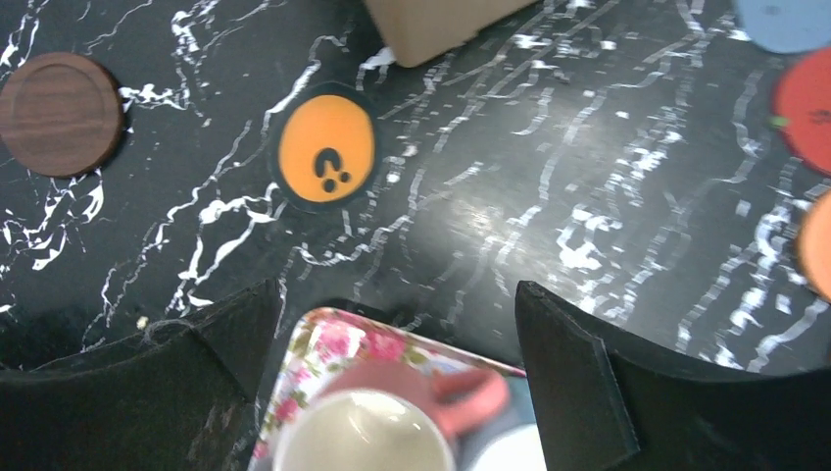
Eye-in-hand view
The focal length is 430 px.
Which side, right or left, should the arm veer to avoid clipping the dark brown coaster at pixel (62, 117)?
Right
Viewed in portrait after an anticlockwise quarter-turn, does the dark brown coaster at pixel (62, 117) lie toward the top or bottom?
Bottom
